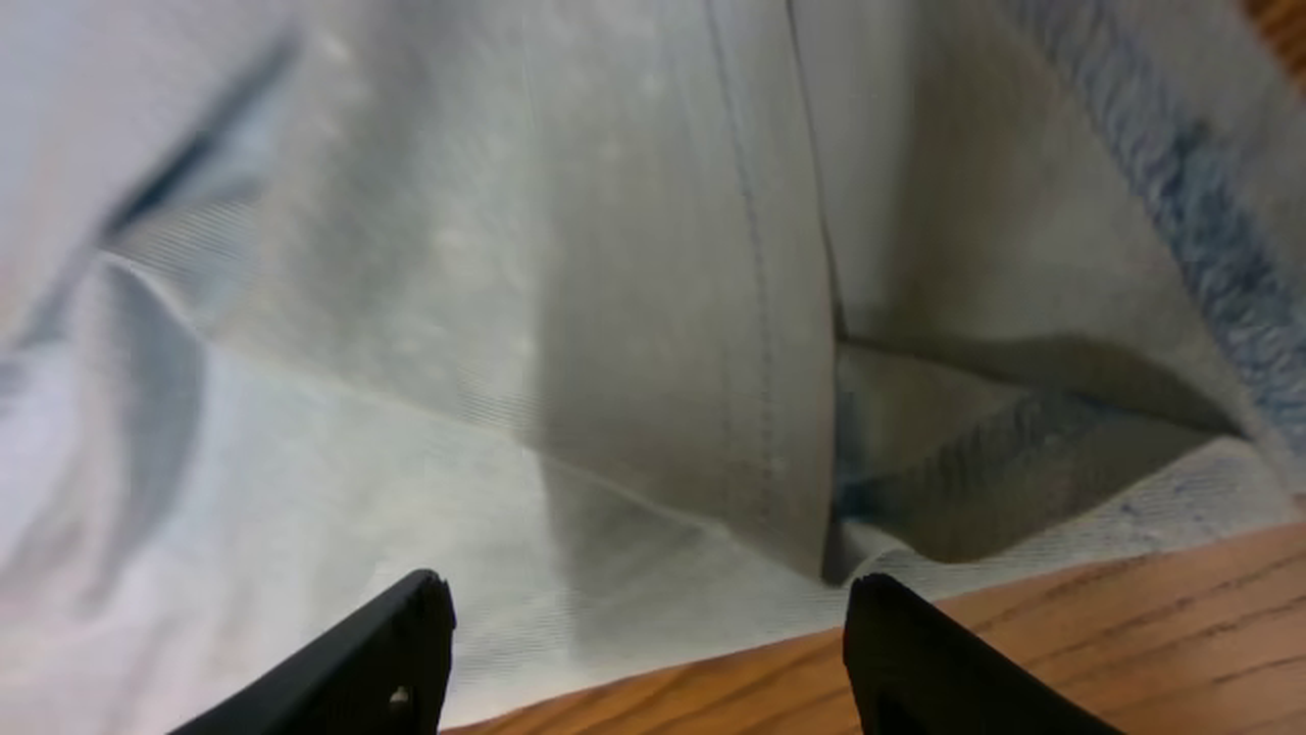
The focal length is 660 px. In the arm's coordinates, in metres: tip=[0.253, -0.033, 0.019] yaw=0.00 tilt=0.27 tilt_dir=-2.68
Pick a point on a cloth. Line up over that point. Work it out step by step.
Cloth: at (641, 309)
Going straight down, the gripper lands at: (684, 484)
Offset right in the image ≈ -0.008 m
Offset up in the image ≈ 0.033 m
Image right, in the arm's axes = (cos(yaw), sin(yaw)) = (cos(0.00), sin(0.00)) = (1.000, 0.000)
Image up, in the arm's axes = (-sin(yaw), cos(yaw)) = (0.000, 1.000)
Move = offset right * image right + offset up * image up = -0.008 * (1.000, 0.000) + 0.033 * (0.000, 1.000) = (-0.008, 0.033) m
New position = tip + move = (0.253, -0.033) + (-0.008, 0.033) = (0.245, 0.000) m
Length of the move = sqrt((-0.008)^2 + 0.033^2) = 0.034 m
Lined up before moving (within 0.02 m)? 0.034 >= 0.02, so no
